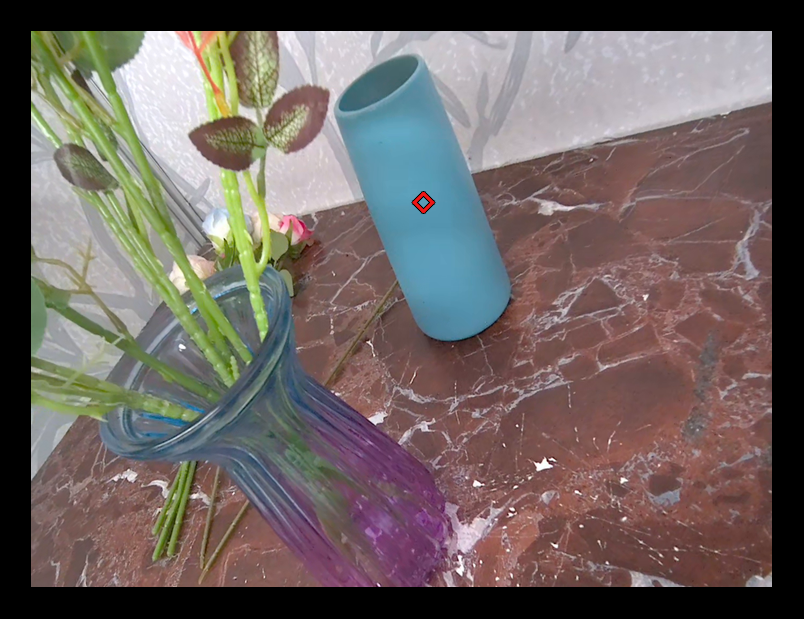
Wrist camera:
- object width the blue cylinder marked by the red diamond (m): 0.084
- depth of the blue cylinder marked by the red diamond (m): 0.333
